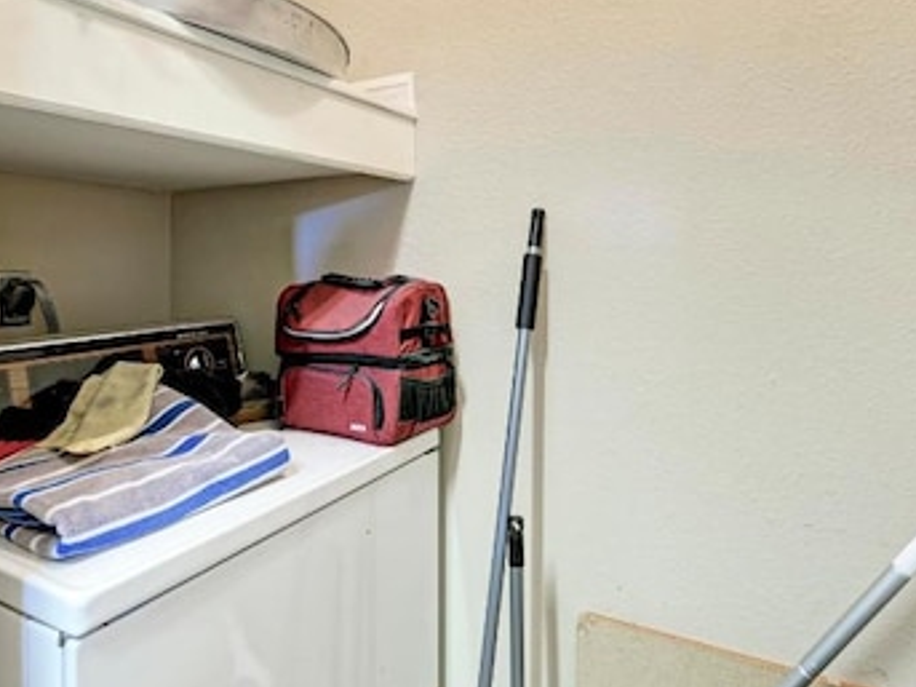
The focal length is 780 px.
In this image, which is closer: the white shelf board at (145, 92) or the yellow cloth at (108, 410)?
the white shelf board
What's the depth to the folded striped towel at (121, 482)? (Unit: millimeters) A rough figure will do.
836 millimeters
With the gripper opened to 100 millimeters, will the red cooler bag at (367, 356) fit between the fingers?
no
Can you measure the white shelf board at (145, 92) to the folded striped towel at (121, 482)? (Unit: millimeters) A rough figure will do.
419 millimeters
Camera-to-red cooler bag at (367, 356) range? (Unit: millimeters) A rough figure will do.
1179 millimeters
